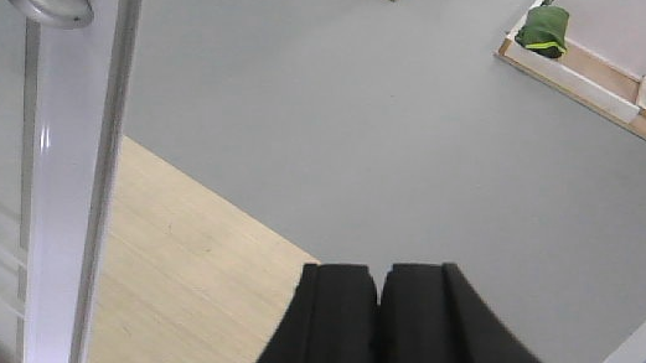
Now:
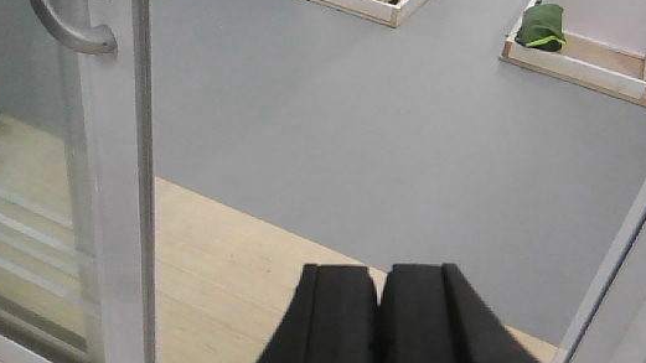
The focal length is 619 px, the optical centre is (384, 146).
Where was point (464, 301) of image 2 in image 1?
on the gripper
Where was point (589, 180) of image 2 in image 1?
[565, 203]
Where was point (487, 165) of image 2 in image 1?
[464, 169]
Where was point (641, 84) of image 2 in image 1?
[633, 109]
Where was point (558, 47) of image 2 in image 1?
[557, 55]
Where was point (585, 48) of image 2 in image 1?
[584, 61]
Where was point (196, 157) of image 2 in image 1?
[152, 106]
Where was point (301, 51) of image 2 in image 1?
[290, 8]
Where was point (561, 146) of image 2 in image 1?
[542, 161]
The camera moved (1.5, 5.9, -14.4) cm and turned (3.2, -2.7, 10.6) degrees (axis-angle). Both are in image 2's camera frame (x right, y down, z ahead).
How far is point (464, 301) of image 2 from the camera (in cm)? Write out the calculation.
Same point in image 1: it moves with the camera, so can't triangulate
Depth ≈ 9.9 cm
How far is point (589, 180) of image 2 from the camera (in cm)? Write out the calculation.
Same point in image 1: (565, 203)
Lens distortion: small
With the camera's turn undone = (565, 203) rotated by (-3.2, 2.7, -10.6) degrees = (609, 201)
Shift in y = 201 - 180 = 21 px
Pixels from centre = 201 - 146 = 55 px
Depth = (focal length * move down - pixels from centre * move ahead) / shift = (619 * 5.9 - 55 * (-14.4)) / 21 = (3652.1 - (-792)) / 21 = 4444.1 / 21 = 211.6 cm
